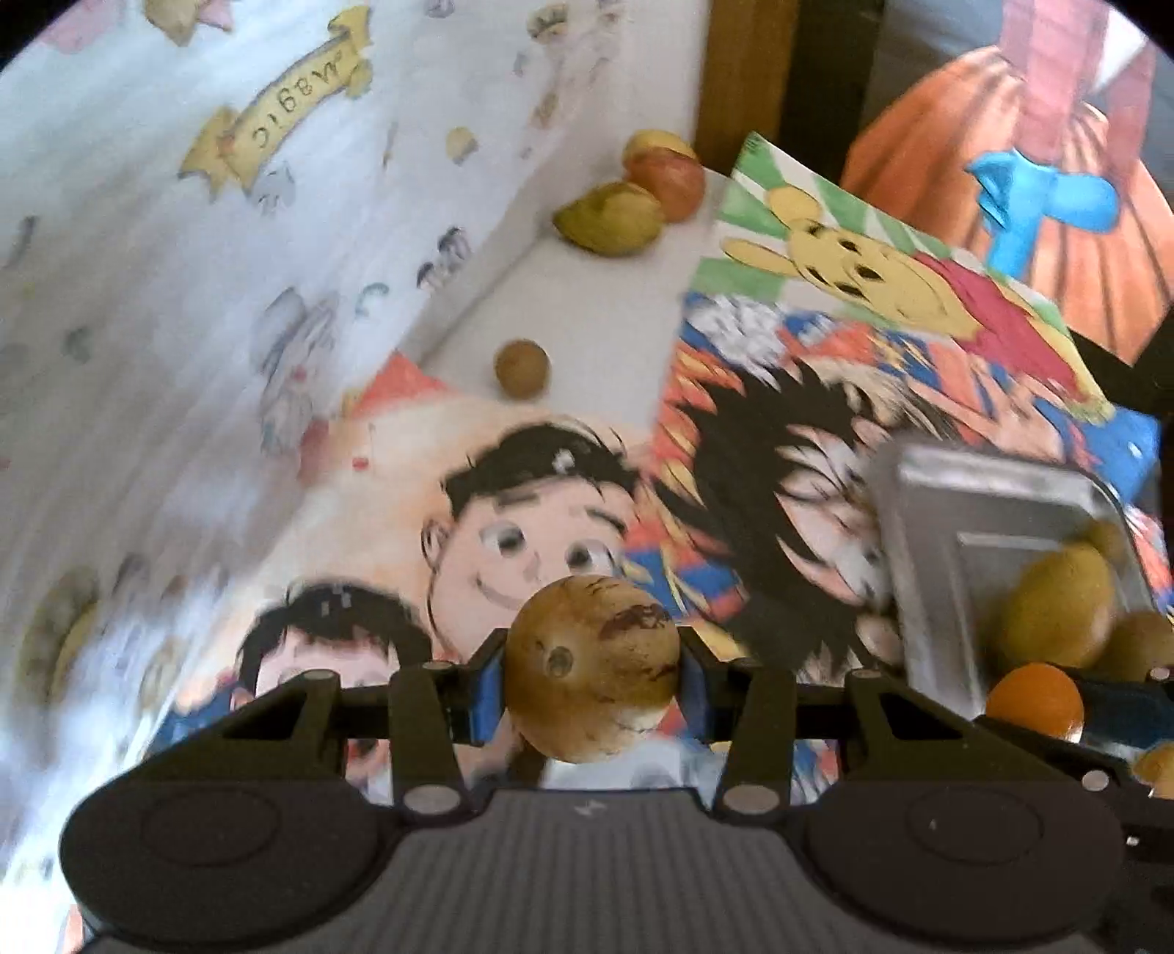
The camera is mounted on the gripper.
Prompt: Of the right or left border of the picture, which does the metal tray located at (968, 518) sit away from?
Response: Left

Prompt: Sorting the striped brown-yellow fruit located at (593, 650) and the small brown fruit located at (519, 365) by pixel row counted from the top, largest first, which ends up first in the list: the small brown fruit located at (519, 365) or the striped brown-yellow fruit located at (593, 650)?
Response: The striped brown-yellow fruit

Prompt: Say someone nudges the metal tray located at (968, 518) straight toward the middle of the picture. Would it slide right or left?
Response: Left

